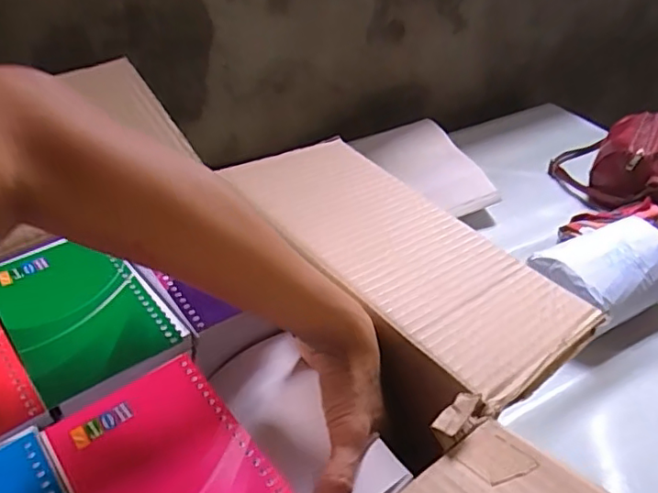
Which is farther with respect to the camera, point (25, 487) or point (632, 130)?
point (632, 130)

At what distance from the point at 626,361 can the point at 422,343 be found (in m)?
0.47

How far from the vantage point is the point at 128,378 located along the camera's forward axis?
319mm

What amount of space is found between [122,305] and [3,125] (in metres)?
0.15

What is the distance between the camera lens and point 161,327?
1.154ft

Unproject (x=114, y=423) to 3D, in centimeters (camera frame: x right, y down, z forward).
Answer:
(-11.3, 9.4, 30.0)

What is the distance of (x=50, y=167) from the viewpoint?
0.782 ft

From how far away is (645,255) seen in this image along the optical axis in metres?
0.71

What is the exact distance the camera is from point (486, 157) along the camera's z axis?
103.7 cm

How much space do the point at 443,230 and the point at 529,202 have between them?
54.7cm

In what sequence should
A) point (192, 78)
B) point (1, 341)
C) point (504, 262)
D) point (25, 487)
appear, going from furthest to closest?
1. point (192, 78)
2. point (504, 262)
3. point (1, 341)
4. point (25, 487)

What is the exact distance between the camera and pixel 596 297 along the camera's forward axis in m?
0.67

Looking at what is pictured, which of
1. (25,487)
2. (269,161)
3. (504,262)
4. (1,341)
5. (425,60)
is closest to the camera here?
(25,487)

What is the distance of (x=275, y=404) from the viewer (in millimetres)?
364

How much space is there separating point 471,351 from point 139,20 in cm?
66.6

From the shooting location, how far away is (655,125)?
93.3cm

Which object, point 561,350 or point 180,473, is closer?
point 180,473

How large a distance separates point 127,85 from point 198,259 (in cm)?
27.3

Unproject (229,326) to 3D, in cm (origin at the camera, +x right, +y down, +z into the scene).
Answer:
(-6.5, 5.3, 37.2)

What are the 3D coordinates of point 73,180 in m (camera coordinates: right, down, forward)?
(-0.109, -0.028, 0.244)

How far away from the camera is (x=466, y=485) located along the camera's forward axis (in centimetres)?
27.6

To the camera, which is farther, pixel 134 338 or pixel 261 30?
pixel 261 30

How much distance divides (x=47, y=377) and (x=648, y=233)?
72.7 cm
